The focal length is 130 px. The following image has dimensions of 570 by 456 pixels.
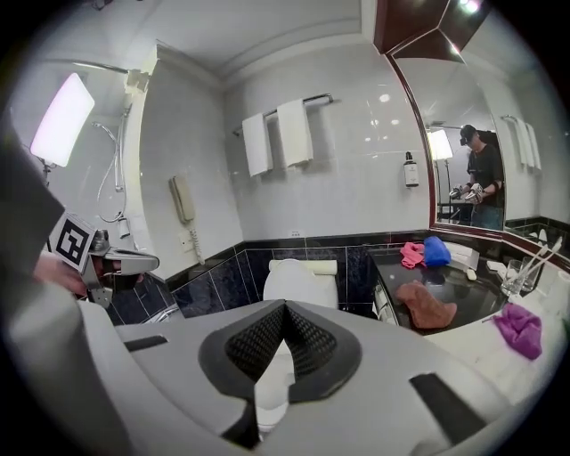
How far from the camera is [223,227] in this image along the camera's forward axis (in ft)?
2.570

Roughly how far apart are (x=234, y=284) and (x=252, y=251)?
0.844 feet

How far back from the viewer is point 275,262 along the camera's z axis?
0.831 meters

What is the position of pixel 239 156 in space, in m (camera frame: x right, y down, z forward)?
(-0.310, -0.491, 0.795)

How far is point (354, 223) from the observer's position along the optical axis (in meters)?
0.654

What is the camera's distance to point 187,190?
517 millimetres

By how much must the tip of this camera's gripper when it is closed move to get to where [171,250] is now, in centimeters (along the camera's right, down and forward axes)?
(-49.7, 3.5, 37.7)

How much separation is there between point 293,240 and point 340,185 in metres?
0.408

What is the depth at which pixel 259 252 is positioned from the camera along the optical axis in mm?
919

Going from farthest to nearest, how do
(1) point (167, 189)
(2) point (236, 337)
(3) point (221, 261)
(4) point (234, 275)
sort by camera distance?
(4) point (234, 275) → (3) point (221, 261) → (1) point (167, 189) → (2) point (236, 337)

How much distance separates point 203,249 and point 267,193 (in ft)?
1.582

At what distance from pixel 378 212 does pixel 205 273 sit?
0.947 m

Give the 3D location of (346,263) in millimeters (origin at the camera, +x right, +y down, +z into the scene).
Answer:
(345, 185, 717)

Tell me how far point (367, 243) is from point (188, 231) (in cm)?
90.7

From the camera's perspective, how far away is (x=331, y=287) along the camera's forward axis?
658 mm

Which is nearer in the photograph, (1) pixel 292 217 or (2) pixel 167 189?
(2) pixel 167 189

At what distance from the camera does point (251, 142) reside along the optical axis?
653mm

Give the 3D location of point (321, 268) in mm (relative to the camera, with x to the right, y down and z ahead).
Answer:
(191, 208, 710)

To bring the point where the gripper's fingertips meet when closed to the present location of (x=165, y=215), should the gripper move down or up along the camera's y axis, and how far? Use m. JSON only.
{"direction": "up", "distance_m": 0.117}

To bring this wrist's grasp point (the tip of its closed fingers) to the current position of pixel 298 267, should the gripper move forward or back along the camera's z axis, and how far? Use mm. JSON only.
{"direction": "forward", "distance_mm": 514}

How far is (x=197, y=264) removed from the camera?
59.7 centimetres

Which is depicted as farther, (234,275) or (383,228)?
(234,275)

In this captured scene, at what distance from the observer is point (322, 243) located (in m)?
0.742

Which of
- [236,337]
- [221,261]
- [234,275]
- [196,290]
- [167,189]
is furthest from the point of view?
[234,275]

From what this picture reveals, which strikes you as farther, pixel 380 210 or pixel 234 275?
pixel 234 275

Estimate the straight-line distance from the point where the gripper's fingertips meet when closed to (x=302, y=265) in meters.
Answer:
0.524

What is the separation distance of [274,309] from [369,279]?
31.74 inches
